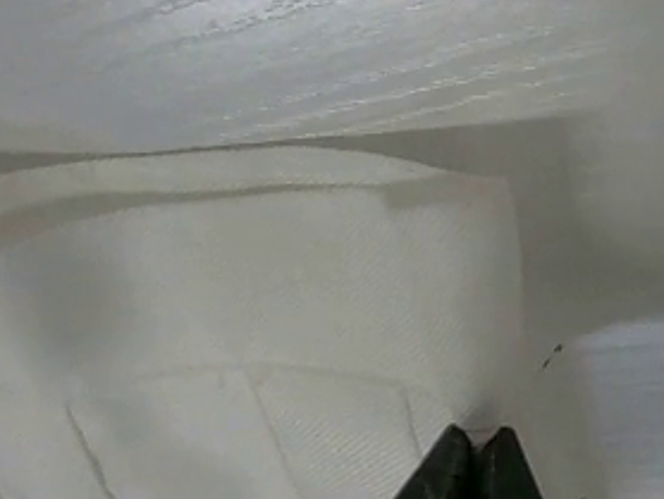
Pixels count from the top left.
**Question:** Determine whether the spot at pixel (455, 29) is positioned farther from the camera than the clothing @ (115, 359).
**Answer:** no

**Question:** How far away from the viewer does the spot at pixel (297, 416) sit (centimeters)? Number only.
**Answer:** 18.0

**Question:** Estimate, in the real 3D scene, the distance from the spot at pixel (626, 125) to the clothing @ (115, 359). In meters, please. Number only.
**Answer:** 0.110

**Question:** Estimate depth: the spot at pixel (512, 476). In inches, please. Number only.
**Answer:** 4.5

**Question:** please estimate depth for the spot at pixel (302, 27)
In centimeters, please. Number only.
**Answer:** 14.6

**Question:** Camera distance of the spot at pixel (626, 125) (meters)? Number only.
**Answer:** 0.133

